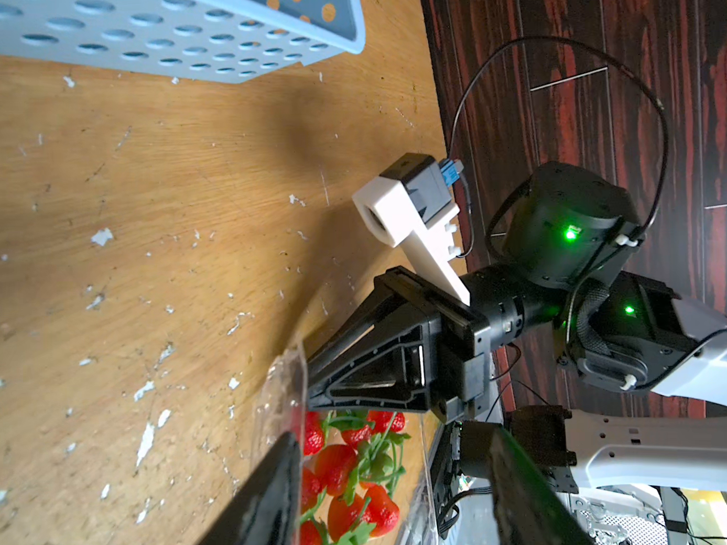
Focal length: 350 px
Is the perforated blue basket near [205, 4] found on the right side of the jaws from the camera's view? no
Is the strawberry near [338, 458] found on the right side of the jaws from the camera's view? no
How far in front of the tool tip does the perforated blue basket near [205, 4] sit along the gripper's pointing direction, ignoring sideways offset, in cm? Moving straight along its axis, the tool tip reaches the level of the perforated blue basket near [205, 4] after 6.8 cm.
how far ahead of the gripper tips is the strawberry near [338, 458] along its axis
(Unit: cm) The forward distance from the fingertips along the tool axis to the strawberry near [338, 458] is 7.6 cm.
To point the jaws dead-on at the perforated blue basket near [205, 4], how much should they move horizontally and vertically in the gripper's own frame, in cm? In the gripper's frame, pointing the fingers straight at the perforated blue basket near [205, 4] calls for a shift of 5.5 cm left and 10.1 cm up.
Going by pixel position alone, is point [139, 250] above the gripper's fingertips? Yes.
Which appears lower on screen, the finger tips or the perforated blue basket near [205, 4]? The finger tips are lower in the picture.
